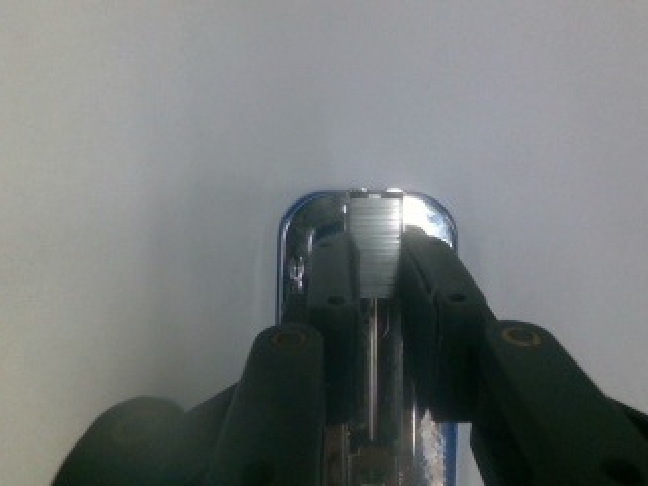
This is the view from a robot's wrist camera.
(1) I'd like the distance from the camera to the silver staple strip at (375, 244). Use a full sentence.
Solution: The silver staple strip at (375, 244) lies at roughly 10.0cm from the camera.
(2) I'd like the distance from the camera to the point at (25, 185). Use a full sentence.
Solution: The point at (25, 185) lies at roughly 15.5cm from the camera.
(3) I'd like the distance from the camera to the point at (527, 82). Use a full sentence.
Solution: The point at (527, 82) lies at roughly 14.9cm from the camera.
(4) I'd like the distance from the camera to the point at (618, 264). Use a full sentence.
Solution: The point at (618, 264) lies at roughly 14.0cm from the camera.
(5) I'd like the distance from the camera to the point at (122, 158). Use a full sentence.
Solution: The point at (122, 158) lies at roughly 15.4cm from the camera.
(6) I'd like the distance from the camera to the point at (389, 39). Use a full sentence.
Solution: The point at (389, 39) lies at roughly 15.4cm from the camera.
